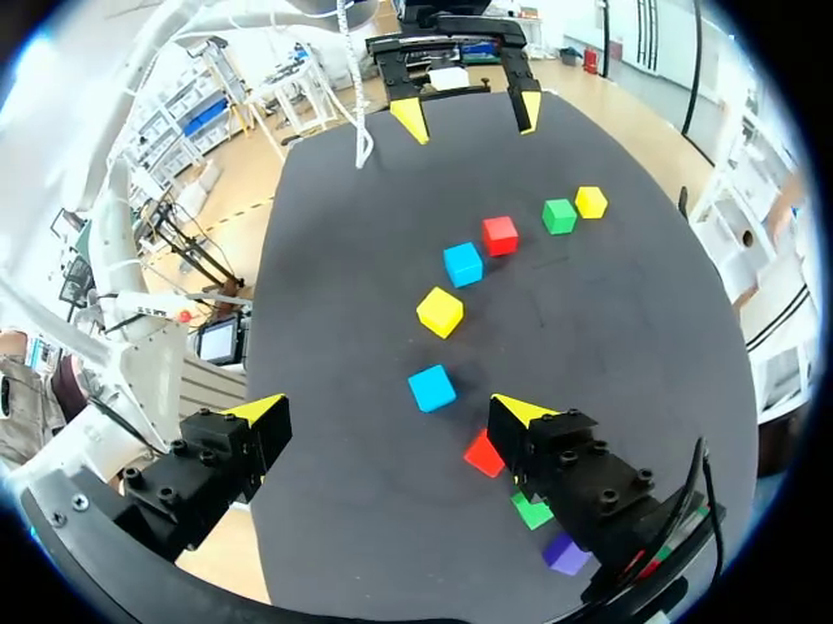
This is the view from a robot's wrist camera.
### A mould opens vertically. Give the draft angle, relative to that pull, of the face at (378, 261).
90°

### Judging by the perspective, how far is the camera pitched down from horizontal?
63°

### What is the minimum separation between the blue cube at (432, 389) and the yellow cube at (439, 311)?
33 mm

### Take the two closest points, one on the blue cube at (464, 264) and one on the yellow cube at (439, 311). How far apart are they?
21 mm

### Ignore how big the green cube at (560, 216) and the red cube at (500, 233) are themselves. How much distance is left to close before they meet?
51 mm

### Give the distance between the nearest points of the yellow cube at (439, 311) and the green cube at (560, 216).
149 mm

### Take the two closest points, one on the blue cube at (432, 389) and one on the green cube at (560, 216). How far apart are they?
202 mm

